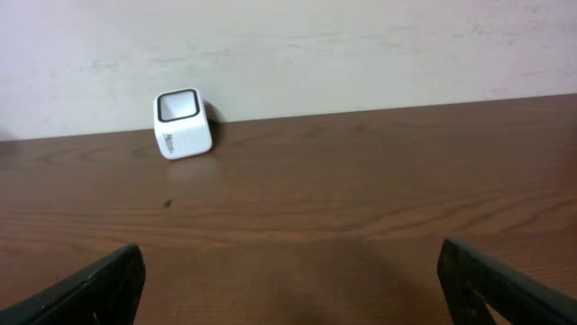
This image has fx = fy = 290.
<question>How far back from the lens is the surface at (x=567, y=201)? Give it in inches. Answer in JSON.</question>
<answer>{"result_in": 12.7}</answer>
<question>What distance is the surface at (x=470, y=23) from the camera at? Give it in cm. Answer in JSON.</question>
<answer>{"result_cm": 50.5}</answer>
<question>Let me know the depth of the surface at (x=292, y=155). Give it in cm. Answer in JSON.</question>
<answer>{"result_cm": 47.2}</answer>
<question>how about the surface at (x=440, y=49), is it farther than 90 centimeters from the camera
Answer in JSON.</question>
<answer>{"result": false}</answer>
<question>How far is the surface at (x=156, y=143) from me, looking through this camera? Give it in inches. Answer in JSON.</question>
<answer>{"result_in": 22.3}</answer>
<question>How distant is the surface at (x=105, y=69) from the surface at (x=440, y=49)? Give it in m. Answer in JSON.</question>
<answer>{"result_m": 0.643}</answer>
